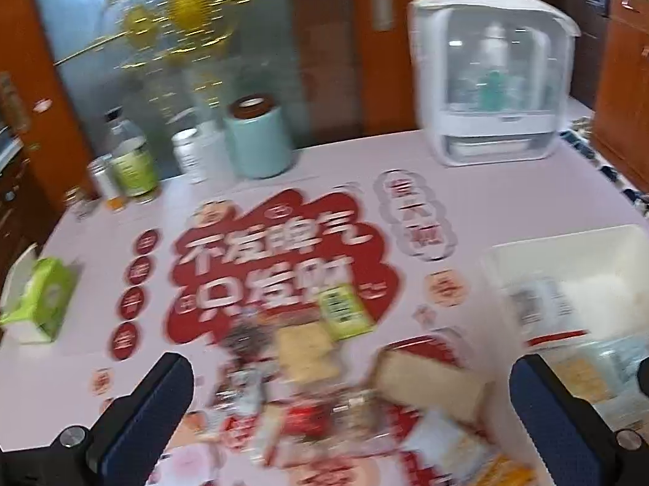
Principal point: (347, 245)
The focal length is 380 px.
Q: From the gripper camera's point of view, where exactly is the green packet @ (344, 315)? Please answer with x, y, z in millimeters using the axes x right, y down, z forward.
A: [-3, 74, 428]
